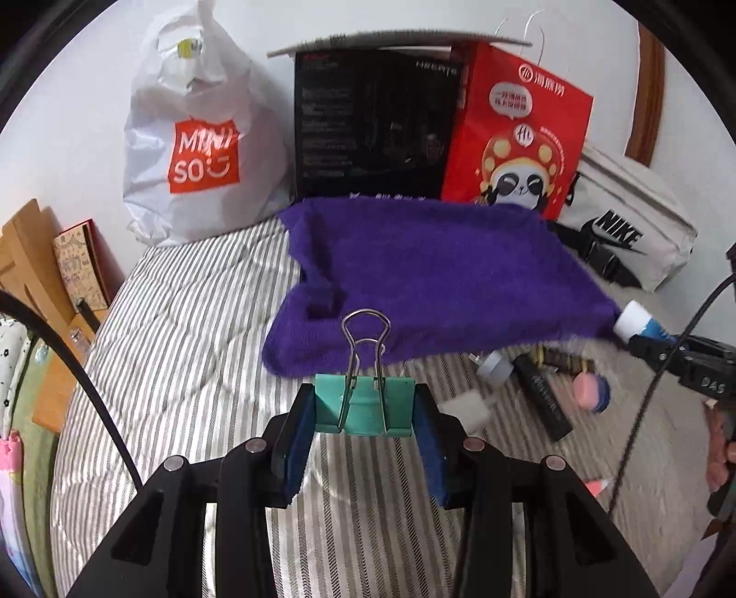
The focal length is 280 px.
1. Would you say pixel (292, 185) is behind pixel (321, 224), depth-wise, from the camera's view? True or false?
True
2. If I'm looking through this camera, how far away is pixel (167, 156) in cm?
22.1
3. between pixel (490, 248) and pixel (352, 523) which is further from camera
pixel (490, 248)
